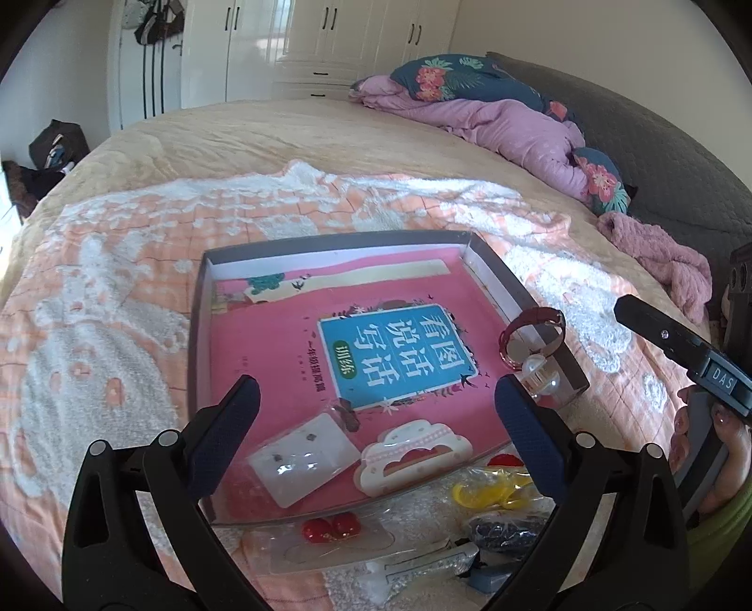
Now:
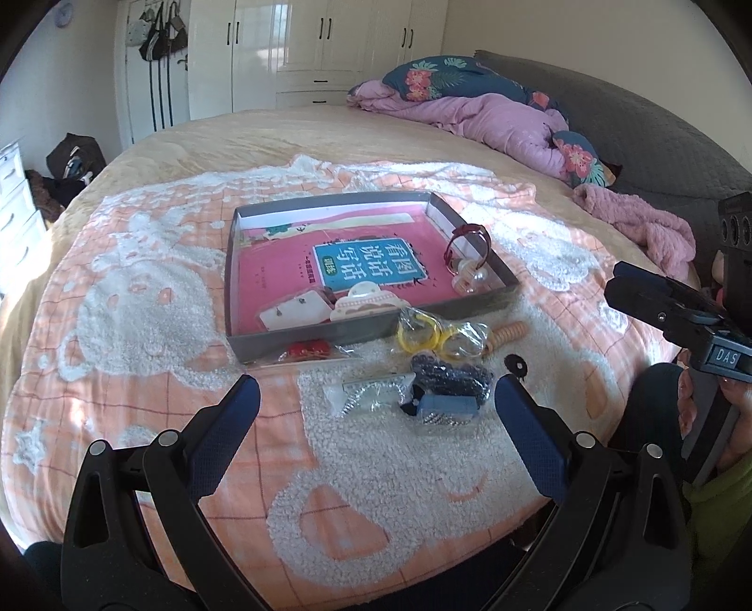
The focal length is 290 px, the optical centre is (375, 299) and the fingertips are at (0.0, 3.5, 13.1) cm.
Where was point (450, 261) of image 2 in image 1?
[506, 346]
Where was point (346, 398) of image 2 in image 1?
[390, 589]
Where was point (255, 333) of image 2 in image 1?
[257, 516]
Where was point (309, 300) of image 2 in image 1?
[320, 433]
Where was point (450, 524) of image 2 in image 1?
out of view
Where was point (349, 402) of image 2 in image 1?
[393, 591]
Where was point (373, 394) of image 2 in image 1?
[424, 579]
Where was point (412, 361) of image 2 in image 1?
[474, 530]
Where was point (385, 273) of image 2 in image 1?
[424, 371]
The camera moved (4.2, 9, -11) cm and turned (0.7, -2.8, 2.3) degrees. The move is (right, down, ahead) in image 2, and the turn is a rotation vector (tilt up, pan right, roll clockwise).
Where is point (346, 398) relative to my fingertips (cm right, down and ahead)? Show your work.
Same point in image 1: (390, 589)
Lens distortion: too large to triangulate
Depth ≈ 21.0 cm
Right of the camera ≈ -2.2 cm
Down from the camera ≈ 7.5 cm
Offset = (right, down, depth) − fingertips = (-2.2, 7.5, 21.0) − (0.0, 3.5, 13.1) = (-2.2, 4.0, 7.9) cm
Between the fingers? no
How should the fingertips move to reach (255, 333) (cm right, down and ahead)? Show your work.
Same point in image 1: (257, 516)
Lens distortion: too large to triangulate
Depth ≈ 21.6 cm
Right of the camera ≈ -9.5 cm
Down from the camera ≈ 2.7 cm
Offset = (right, down, depth) − fingertips = (-9.5, 2.7, 21.6) − (0.0, 3.5, 13.1) = (-9.5, -0.8, 8.5) cm
Between the fingers? no
